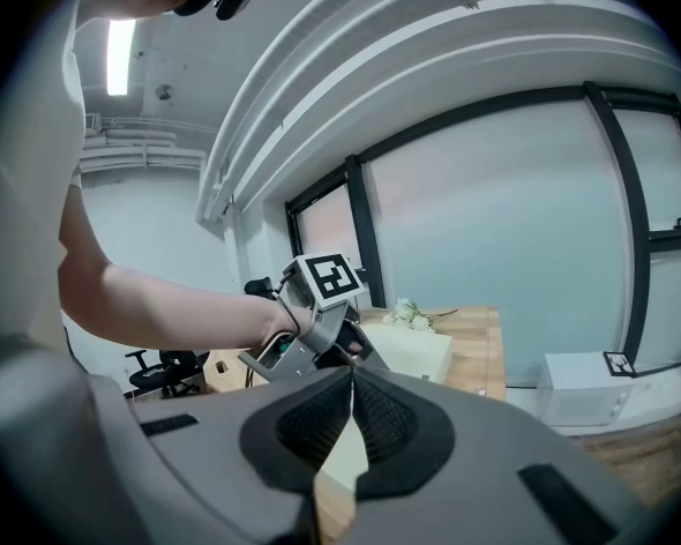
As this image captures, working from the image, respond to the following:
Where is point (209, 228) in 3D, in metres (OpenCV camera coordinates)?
(-1.808, -0.621, 2.089)

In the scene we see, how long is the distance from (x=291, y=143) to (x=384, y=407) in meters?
1.60

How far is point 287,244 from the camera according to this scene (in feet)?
5.95

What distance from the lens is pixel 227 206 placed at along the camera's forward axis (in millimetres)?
1922

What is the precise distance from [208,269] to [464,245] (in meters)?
2.73

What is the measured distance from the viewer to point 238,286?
1.96 meters

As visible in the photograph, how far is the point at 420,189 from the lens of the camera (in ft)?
3.22

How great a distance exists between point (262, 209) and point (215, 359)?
59.08 inches

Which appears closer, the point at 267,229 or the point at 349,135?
the point at 349,135

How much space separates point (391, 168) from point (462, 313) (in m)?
1.04

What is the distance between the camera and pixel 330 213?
1.50m

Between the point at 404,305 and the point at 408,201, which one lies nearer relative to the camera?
the point at 404,305

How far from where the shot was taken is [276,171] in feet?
4.80

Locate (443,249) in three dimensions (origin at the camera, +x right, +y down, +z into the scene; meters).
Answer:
(0.616, -0.139, 0.944)

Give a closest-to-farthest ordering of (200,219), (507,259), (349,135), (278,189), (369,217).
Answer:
(507,259) < (349,135) < (369,217) < (278,189) < (200,219)

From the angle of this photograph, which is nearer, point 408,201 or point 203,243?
point 408,201

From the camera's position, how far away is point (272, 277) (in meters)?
1.70

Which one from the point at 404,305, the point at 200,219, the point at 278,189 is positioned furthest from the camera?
the point at 200,219

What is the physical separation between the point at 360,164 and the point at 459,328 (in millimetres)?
1289

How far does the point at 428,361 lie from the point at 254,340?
263mm

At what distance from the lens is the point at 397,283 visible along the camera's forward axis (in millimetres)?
1189

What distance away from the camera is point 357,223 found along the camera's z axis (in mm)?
1232

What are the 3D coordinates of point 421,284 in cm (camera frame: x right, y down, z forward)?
(53.1, 7.8, 107.0)
